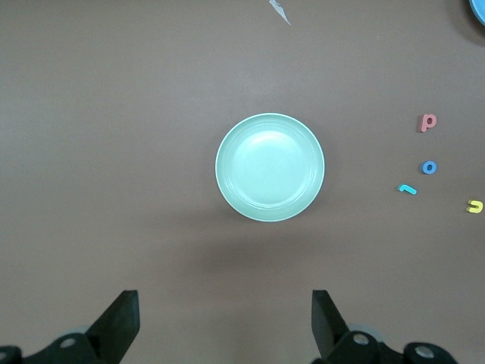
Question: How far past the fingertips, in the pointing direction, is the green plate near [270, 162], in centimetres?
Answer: 39.3 centimetres ahead.

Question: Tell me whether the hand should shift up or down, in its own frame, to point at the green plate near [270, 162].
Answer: It's up in the gripper's frame.

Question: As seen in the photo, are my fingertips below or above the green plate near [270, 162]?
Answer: The fingertips appear below the green plate near [270, 162] in the photo.

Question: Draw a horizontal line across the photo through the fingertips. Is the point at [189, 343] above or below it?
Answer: In the photo, the point at [189, 343] is below the fingertips.

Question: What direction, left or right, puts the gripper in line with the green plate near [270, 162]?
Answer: Right, judging by the image.

